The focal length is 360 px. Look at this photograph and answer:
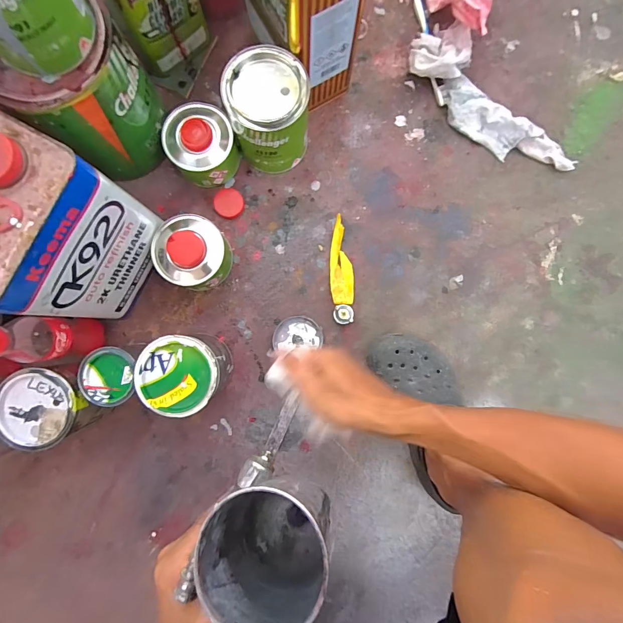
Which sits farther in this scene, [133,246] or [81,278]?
[133,246]

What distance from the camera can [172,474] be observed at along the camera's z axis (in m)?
0.572

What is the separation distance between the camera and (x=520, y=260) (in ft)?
1.916

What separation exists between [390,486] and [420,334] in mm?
241

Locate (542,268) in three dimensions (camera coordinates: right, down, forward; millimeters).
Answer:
(372, -70, 586)

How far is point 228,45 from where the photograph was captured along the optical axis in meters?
0.614

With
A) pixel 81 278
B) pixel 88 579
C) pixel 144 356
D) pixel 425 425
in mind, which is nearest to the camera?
pixel 425 425

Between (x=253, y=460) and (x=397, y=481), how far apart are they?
309 millimetres

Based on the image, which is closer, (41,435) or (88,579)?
(41,435)

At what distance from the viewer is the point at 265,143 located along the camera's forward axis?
1.608ft

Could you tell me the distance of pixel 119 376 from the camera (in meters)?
0.476

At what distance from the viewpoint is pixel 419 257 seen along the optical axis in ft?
1.912

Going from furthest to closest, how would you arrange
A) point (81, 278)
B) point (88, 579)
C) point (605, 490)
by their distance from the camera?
1. point (88, 579)
2. point (81, 278)
3. point (605, 490)

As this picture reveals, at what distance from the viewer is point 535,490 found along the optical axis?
286 millimetres

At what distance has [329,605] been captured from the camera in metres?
0.563

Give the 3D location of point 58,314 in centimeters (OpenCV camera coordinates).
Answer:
(-28.8, 0.4, 41.5)

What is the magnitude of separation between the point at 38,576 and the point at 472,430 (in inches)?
27.00

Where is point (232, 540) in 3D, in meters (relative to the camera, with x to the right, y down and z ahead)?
(-0.058, 0.170, 0.271)

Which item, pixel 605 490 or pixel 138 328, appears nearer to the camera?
pixel 605 490

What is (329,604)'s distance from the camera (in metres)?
0.564

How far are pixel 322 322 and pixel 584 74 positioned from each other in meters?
0.608

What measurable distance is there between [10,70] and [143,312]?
12.87 inches

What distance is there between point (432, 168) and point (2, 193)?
56.1 centimetres
